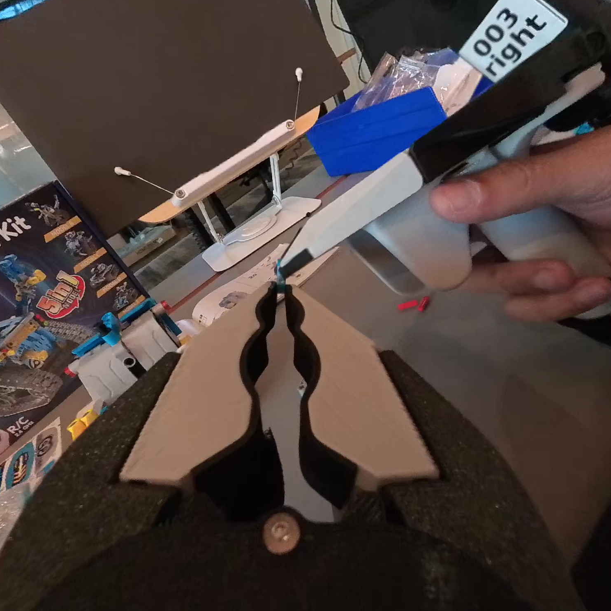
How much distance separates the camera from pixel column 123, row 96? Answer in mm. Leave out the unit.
449
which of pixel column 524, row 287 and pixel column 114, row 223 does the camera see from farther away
pixel column 114, row 223
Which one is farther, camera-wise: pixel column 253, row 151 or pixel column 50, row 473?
pixel column 253, row 151
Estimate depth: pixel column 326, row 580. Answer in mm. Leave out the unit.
45
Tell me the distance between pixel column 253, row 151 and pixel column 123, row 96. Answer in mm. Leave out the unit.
187
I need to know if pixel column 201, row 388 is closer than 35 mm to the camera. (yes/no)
no
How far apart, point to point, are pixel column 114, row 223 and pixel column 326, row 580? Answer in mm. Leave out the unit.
511
